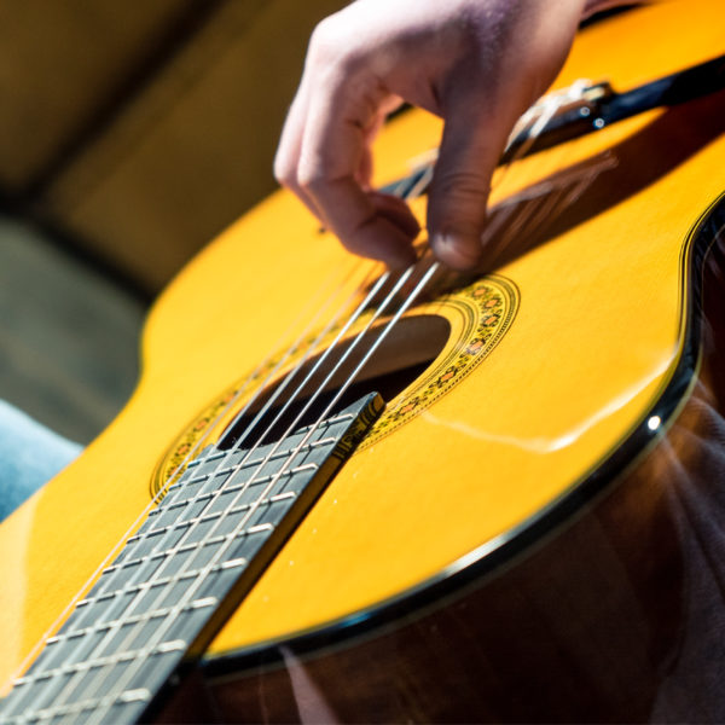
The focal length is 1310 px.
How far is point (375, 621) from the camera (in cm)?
30.9
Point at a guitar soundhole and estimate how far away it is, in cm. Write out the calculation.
Location: (375, 376)
Edge pixels: (218, 444), (450, 328)
Apparent span = √((450 − 218)² + (444 − 328)²) = 259 px
Real span ≈ 8.3 cm
Depth = focal length × real span ÷ apparent span = 1310 × 8.3 ÷ 259 = 42.0 cm
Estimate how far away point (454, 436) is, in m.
0.348
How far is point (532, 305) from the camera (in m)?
0.387
